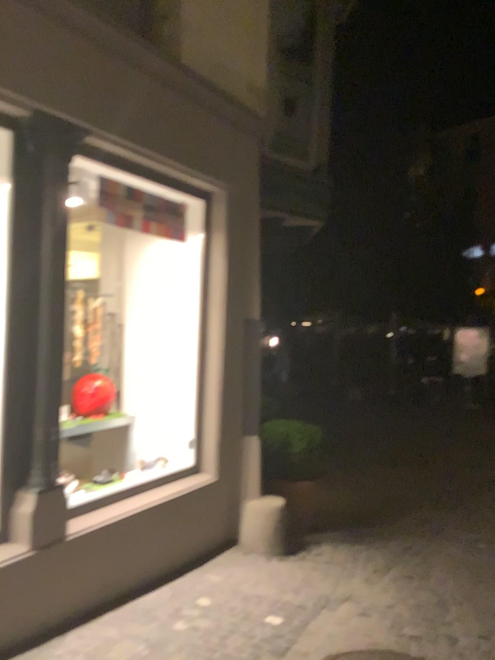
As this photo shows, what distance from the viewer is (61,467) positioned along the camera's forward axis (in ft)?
15.9

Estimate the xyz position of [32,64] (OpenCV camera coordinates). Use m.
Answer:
(-1.10, -1.36, 3.47)

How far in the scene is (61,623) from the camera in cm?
385

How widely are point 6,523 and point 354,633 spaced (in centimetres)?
214

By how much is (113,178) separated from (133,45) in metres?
0.90

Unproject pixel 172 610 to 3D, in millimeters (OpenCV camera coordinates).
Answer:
(-473, 1769, 4249)

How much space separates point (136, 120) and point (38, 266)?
1282mm

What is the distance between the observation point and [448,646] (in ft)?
12.9

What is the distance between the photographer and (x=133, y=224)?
15.7 ft

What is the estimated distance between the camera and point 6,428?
11.7 feet

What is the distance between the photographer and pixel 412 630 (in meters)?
4.15

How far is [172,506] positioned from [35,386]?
5.66 feet

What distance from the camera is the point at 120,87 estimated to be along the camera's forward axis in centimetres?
418

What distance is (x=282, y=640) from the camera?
12.9 ft

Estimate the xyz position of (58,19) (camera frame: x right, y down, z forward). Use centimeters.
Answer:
(-100, -165, 361)

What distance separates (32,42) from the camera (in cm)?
346
